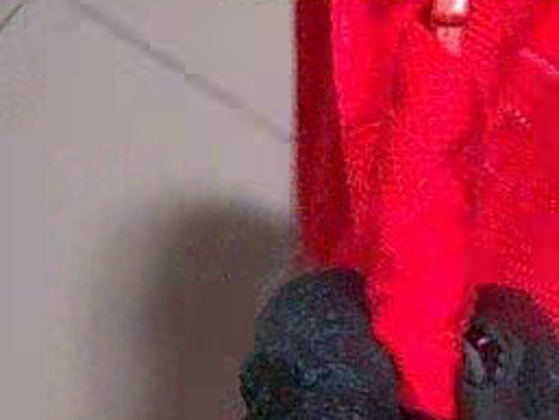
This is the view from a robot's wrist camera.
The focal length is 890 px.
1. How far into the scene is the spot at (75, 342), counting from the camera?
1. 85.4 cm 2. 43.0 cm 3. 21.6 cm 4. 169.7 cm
1
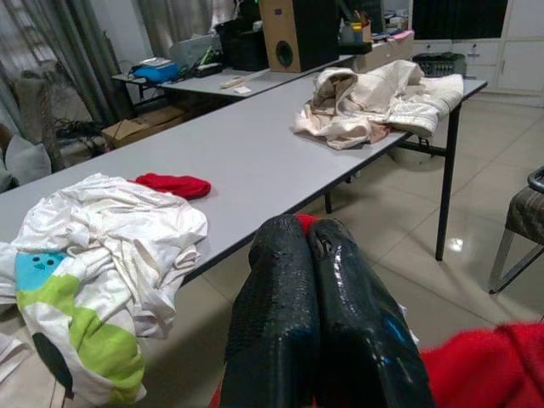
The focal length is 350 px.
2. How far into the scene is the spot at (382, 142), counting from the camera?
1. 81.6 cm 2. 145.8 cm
1
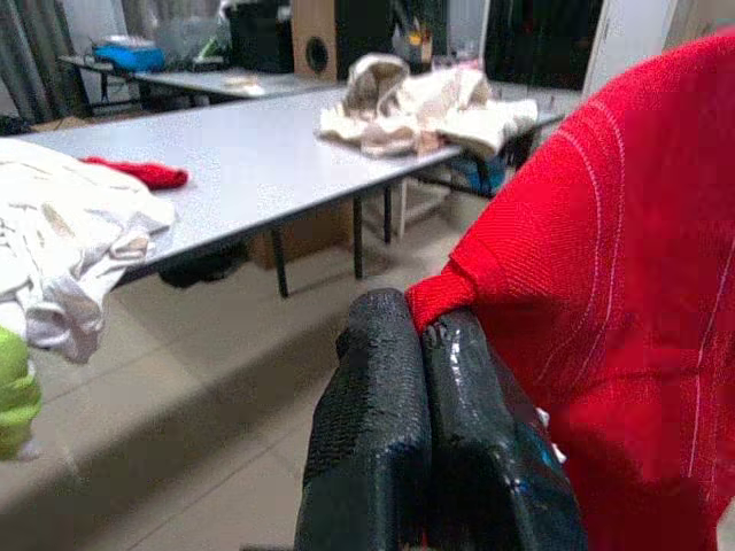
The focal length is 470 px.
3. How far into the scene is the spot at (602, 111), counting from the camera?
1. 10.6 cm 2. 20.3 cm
1
